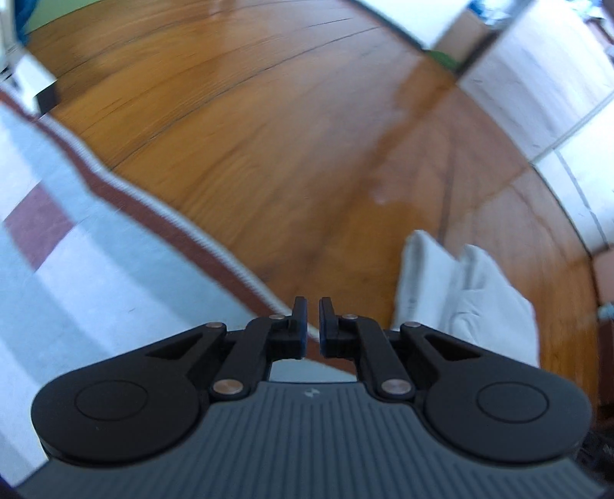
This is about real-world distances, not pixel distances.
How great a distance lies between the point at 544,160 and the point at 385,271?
107.8 centimetres

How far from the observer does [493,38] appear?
0.650 m

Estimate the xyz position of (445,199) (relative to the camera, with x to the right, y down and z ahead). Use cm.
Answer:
(21.0, -7.2, 40.8)

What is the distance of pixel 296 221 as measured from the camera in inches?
10.66

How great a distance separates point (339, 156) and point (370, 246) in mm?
123

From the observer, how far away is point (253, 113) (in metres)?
0.312

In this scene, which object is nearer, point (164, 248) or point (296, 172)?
point (164, 248)

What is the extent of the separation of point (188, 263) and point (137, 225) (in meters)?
0.055

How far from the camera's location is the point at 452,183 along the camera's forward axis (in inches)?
17.45

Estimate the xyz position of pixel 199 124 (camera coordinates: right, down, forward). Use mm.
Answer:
(-121, -130, 272)

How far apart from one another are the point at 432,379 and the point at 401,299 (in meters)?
0.222

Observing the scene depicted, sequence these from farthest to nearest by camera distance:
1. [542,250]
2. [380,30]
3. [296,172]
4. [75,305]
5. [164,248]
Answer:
[380,30] → [542,250] → [296,172] → [164,248] → [75,305]

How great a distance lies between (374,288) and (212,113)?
10.25 inches

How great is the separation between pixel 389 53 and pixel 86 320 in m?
0.863

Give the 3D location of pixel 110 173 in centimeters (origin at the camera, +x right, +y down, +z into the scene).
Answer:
(-18.3, -6.5, 20.6)

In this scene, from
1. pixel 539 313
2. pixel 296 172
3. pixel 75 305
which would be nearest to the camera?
pixel 75 305

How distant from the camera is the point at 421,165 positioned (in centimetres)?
42.0

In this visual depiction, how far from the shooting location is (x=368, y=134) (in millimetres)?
390

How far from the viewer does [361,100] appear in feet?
1.418

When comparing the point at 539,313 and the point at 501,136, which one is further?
the point at 501,136

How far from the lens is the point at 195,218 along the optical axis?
0.749ft

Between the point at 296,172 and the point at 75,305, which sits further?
the point at 296,172

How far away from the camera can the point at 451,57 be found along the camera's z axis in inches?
31.07
